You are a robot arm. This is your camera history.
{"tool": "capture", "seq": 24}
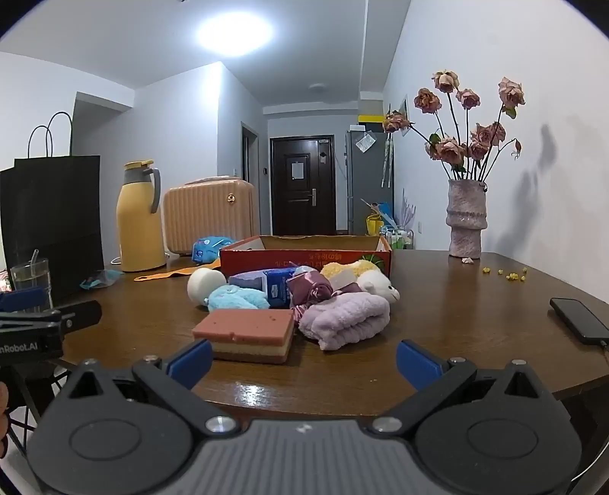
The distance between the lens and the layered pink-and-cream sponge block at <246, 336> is 10.7 in.
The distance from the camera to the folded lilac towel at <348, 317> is 11.7 in.
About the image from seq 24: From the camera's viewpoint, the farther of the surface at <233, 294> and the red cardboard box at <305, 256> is the red cardboard box at <305, 256>.
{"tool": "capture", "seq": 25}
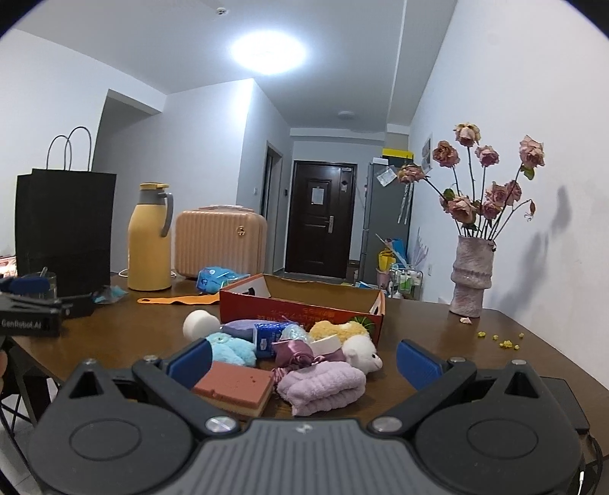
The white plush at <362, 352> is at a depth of 15.8 in.
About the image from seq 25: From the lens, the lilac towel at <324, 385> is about 12.1 in away.
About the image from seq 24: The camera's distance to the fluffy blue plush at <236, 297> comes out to 14.8 in.
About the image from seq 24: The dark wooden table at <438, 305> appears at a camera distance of 16.4 in.
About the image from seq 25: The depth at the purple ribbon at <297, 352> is 13.1 in.
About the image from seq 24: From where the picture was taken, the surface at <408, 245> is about 89.2 in away.
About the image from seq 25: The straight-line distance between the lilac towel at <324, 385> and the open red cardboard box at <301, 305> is 9.0 in.
